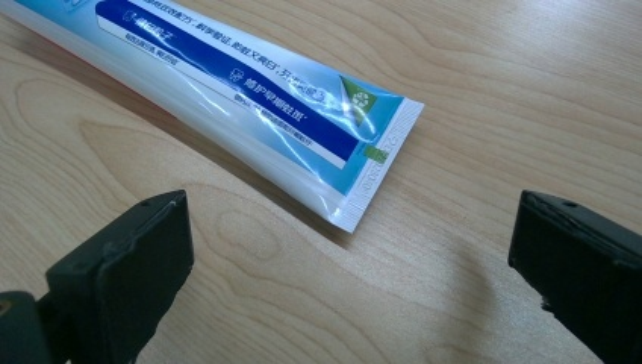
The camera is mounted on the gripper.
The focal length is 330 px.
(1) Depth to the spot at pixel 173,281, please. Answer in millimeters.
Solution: 78 millimeters
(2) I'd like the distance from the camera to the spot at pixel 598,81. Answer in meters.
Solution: 0.145 meters
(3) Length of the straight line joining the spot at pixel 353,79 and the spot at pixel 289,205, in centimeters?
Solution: 5.4 centimeters
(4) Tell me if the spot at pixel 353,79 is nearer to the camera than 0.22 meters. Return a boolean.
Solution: true
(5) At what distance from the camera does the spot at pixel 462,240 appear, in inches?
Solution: 4.5 inches
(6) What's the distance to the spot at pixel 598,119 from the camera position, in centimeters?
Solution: 13.6 centimeters
